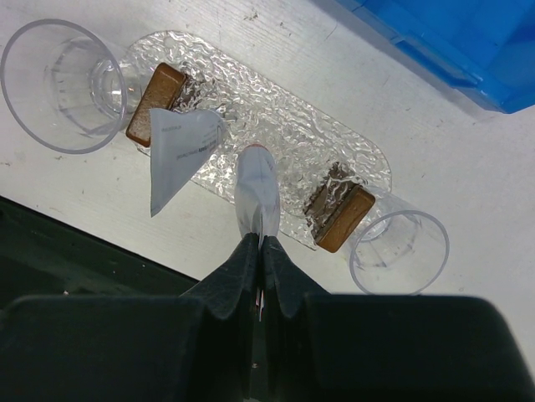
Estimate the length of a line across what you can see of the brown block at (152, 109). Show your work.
Real size ~ 5.8 cm
Edge pixels: (137, 142), (173, 69)
Size in the image = sqrt((173 - 137)**2 + (142 - 69)**2) = 81 px
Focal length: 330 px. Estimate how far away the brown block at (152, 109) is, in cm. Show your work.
Distance = focal length * real size / size in the image = 330 * 5.8 / 81 = 23.6 cm
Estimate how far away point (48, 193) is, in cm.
33.4
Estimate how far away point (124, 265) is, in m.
0.367
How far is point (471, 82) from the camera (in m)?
0.263
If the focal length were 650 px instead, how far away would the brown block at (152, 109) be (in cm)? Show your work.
Distance = focal length * real size / size in the image = 650 * 5.8 / 81 = 46.5 cm
